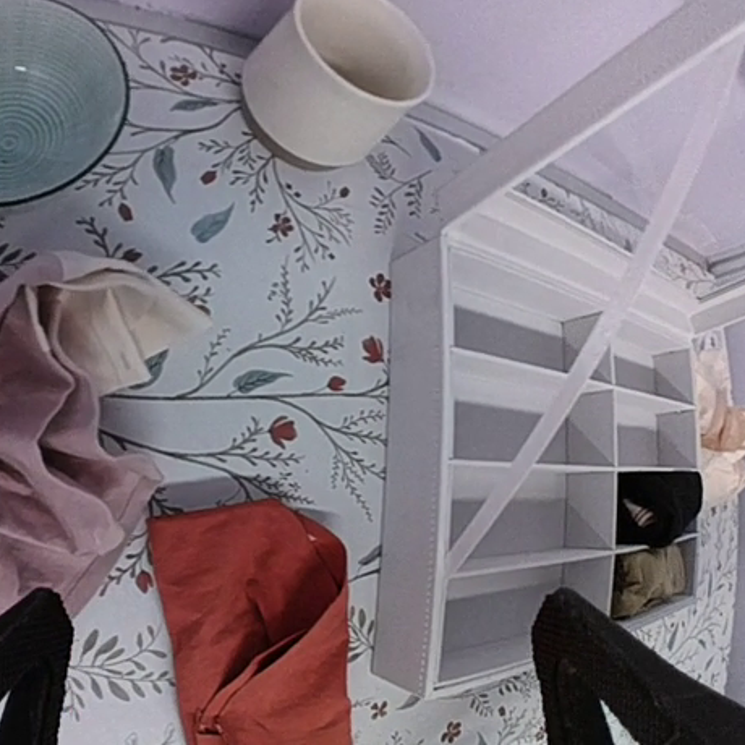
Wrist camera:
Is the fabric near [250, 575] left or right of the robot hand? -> left
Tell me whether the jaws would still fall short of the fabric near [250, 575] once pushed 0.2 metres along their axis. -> no
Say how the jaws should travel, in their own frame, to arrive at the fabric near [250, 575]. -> 0.024 metres to the left, 0.111 metres down and 0.109 metres forward
